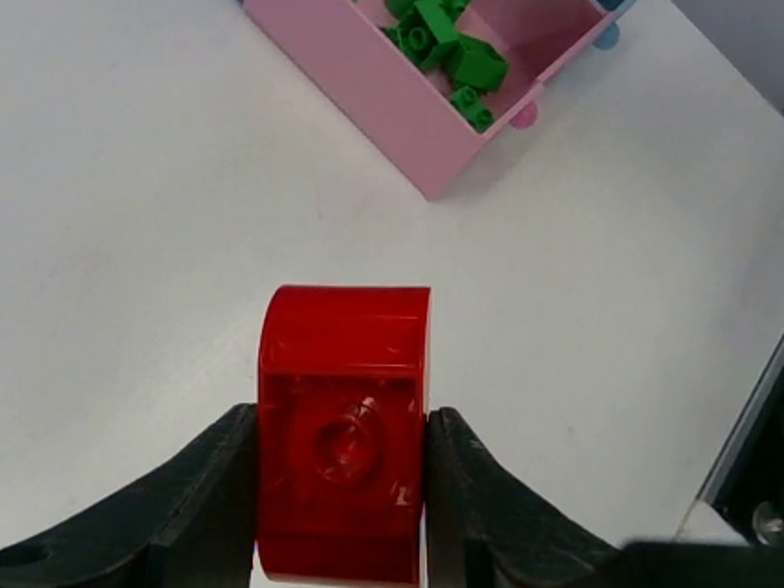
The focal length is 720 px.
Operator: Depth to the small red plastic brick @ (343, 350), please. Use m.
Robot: 0.132
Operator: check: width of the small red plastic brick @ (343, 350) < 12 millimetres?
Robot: No.
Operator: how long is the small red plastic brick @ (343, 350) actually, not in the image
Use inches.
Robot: 2.2
